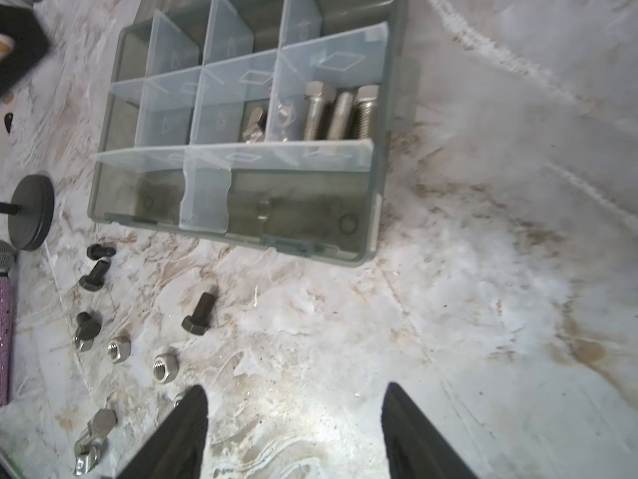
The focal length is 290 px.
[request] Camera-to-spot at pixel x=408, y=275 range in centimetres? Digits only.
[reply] 20.6
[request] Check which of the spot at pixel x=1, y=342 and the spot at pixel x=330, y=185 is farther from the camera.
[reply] spot at pixel x=1, y=342
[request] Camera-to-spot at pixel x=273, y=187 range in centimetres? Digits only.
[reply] 25.4
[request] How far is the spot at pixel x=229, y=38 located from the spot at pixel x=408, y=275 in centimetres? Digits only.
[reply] 23.7
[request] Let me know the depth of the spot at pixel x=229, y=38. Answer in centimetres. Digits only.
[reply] 24.5
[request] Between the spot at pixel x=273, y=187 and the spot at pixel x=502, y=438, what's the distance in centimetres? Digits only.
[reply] 22.2
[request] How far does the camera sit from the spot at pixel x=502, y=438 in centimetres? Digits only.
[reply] 17.9
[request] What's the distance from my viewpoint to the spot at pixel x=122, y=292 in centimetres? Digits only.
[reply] 32.4
